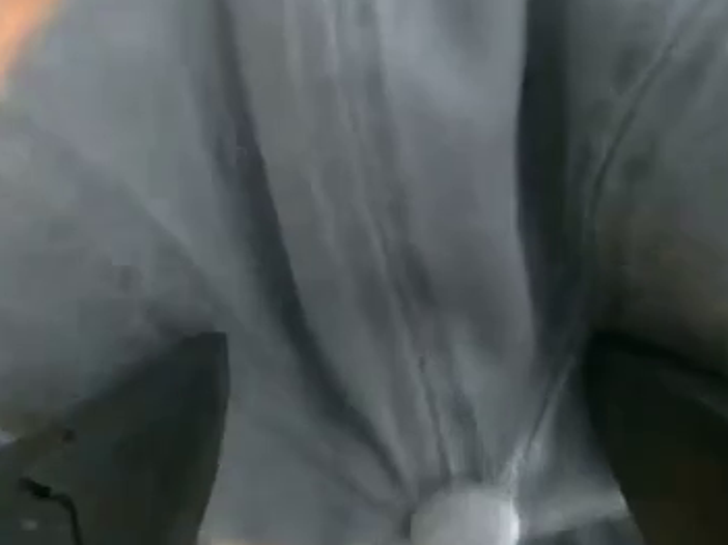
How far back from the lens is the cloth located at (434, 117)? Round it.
4 inches
